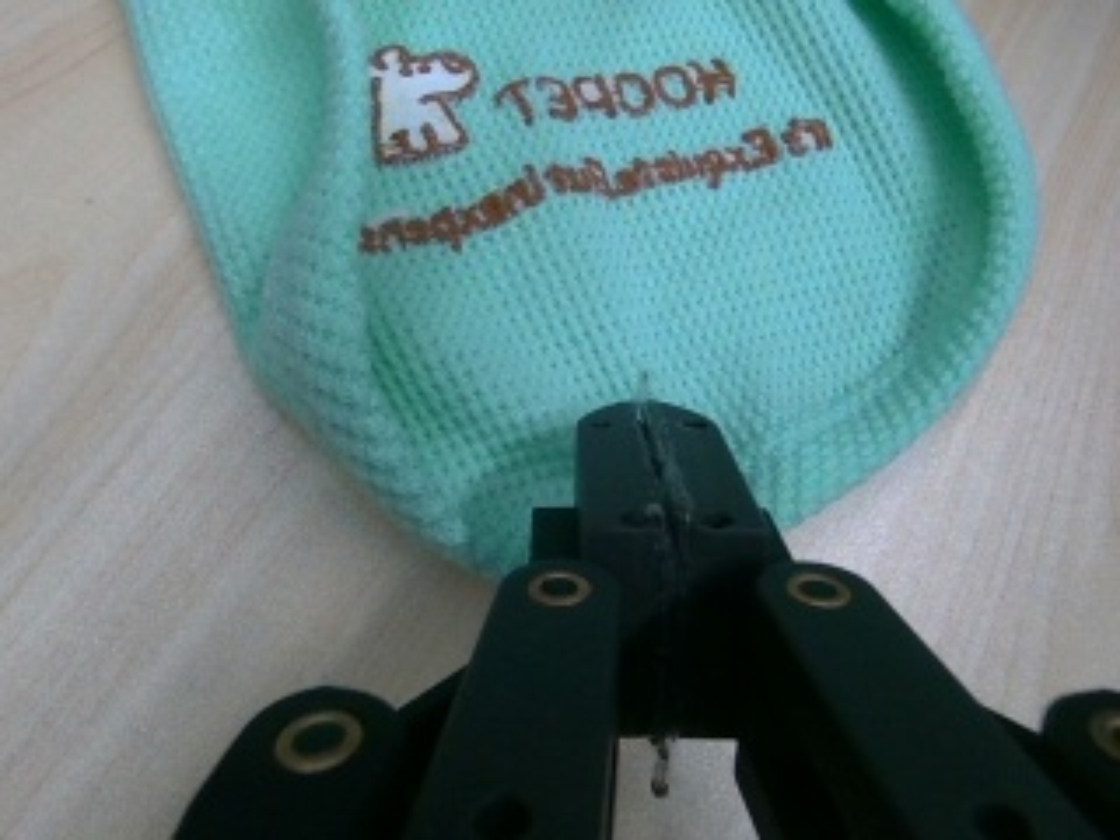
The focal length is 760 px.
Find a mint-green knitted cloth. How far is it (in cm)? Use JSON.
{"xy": [561, 208], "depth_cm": 12.7}
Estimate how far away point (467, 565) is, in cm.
10.2
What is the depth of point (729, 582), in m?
0.076
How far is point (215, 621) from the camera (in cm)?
10.3
